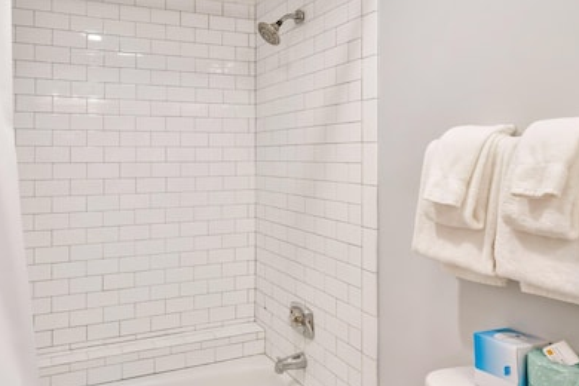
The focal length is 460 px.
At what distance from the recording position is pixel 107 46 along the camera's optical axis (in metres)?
2.17

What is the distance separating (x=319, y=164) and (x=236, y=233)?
73 centimetres

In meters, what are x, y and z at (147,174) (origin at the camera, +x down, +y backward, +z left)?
(-0.09, -2.28, 0.73)

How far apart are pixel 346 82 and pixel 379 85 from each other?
0.18 metres

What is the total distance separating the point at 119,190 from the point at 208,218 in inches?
19.5

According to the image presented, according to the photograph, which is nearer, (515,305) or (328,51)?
(515,305)

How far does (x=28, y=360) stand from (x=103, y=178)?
1.21 meters

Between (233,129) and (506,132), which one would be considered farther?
(233,129)

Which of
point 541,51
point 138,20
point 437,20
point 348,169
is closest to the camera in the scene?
point 541,51

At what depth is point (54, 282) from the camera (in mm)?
2060

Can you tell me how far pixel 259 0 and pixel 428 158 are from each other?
1.58 meters

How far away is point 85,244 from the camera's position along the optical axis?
83.9 inches

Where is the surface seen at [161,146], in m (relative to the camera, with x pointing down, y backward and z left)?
(-0.24, -2.31, 0.66)

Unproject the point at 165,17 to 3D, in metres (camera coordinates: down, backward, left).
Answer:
(-0.90, -2.30, 0.64)

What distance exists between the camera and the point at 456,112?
146 centimetres

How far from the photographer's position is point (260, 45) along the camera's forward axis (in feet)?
8.22

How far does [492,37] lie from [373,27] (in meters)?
0.49

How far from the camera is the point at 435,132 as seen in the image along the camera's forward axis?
152 centimetres

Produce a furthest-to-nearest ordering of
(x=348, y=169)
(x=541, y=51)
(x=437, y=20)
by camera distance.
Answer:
(x=348, y=169), (x=437, y=20), (x=541, y=51)

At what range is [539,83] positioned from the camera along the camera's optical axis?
4.08ft

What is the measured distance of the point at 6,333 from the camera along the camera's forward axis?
1062 mm

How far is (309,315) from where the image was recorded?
210 cm
